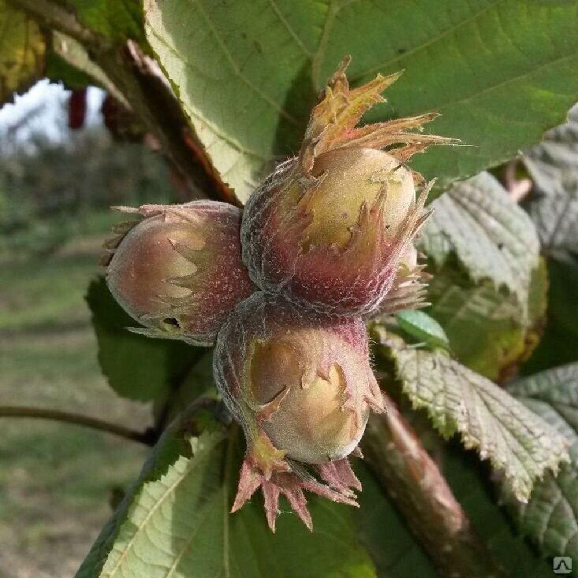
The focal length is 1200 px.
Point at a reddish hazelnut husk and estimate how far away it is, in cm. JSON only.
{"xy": [338, 206], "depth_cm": 15.2}
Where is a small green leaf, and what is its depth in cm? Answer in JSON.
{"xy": [478, 415], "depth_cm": 21.6}
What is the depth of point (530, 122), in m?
0.195
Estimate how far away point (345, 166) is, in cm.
15.3
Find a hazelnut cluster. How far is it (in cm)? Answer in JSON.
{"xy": [292, 288], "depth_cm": 15.9}
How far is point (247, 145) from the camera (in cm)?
19.3
